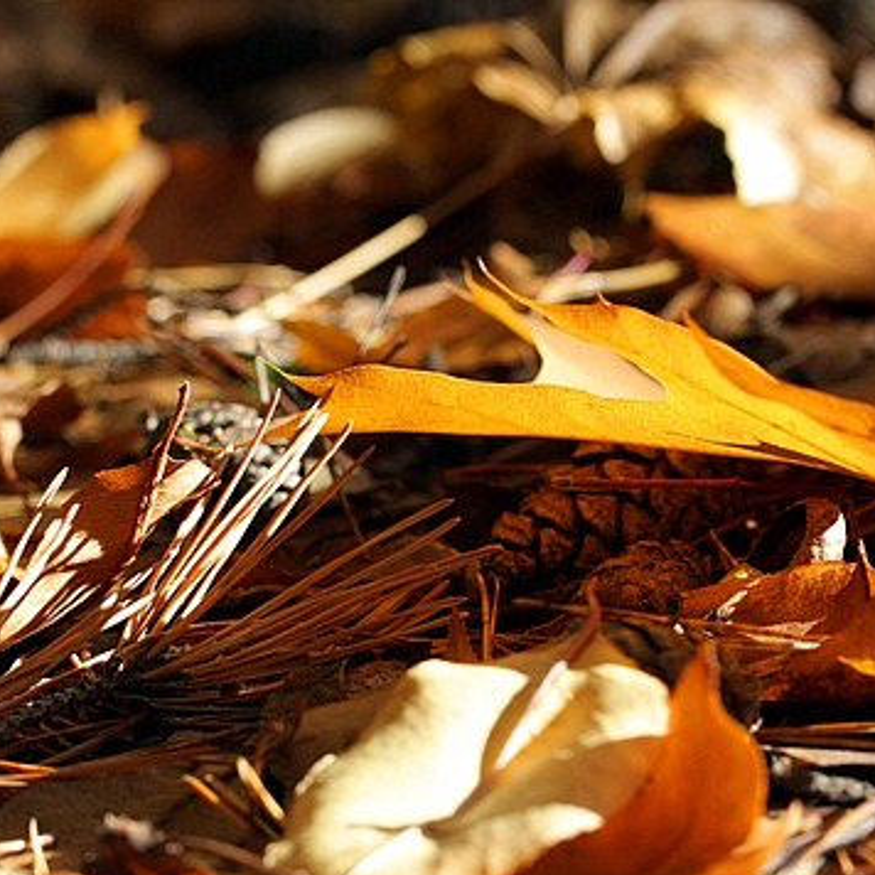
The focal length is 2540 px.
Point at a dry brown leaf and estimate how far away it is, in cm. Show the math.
Location: (527, 802)
Opposite edges: (271, 851), (758, 768)
Apparent size = √((758 - 271)² + (851 - 768)²) = 494 px
Actual size ≈ 6.2 cm
Depth = focal length · actual size / apparent size = 2540 · 6.2 / 494 = 31.9 cm
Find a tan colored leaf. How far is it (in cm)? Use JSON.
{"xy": [682, 414], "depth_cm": 36.0}
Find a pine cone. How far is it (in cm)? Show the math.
Location: (613, 510)
Opposite edges: (495, 556), (741, 468)
Apparent size = √((741 - 495)² + (556 - 468)²) = 261 px
Actual size ≈ 4.1 cm
Depth = focal length · actual size / apparent size = 2540 · 4.1 / 261 = 39.9 cm
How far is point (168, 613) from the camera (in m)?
0.39
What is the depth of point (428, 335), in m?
0.50
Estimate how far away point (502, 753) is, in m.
0.32
